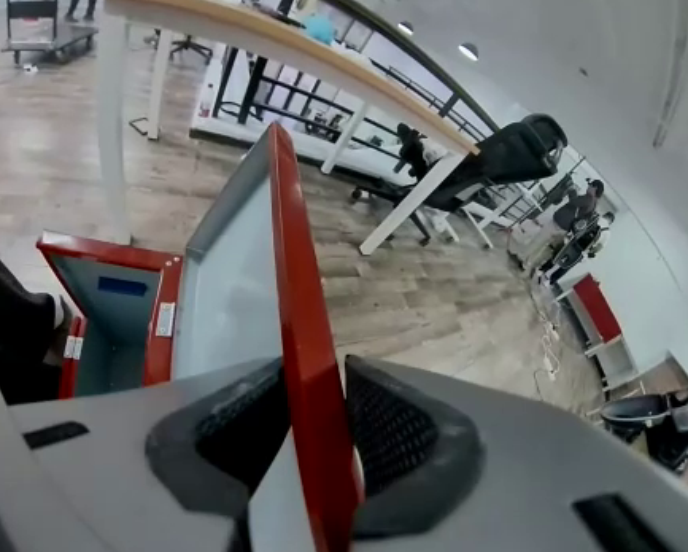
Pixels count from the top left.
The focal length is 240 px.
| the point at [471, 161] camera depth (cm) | 105 |
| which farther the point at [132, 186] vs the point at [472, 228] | point at [472, 228] |
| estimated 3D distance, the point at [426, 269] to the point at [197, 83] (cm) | 231 |
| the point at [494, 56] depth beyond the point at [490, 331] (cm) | 210 |
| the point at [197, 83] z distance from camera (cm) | 137 |
